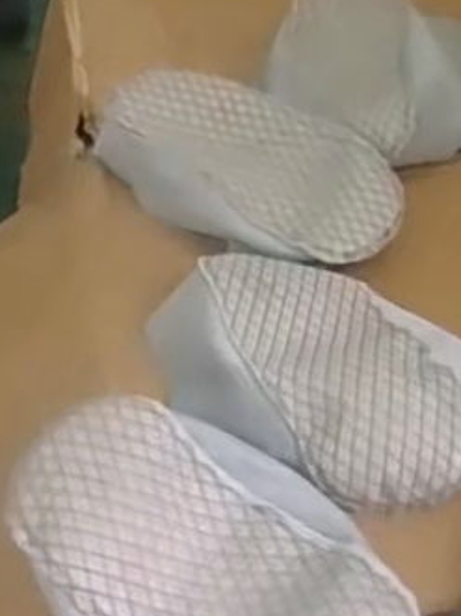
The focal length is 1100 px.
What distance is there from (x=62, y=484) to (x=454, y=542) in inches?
11.43

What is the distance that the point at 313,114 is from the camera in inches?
44.61

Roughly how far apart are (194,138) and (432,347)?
333 millimetres

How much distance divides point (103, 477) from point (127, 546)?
0.051 metres

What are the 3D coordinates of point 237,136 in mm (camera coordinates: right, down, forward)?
(7, -171, 1086)

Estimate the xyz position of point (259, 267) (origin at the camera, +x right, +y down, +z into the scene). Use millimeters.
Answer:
(27, -38, 1000)

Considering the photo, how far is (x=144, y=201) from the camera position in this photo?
107.2 cm

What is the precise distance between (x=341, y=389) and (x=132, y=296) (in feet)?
0.978

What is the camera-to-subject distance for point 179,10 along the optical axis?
1.375m

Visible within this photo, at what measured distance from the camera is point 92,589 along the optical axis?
761mm

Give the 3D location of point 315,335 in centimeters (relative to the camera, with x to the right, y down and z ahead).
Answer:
(7.1, 2.3, 91.5)

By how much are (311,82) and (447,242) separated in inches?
10.05

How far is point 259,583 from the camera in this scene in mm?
784

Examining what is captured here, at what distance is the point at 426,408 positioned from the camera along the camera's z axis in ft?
2.771

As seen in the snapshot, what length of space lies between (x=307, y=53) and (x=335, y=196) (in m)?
0.247

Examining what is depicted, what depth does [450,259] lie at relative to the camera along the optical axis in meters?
1.270

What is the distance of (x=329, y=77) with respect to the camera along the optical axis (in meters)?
1.171

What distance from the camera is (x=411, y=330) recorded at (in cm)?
93.0
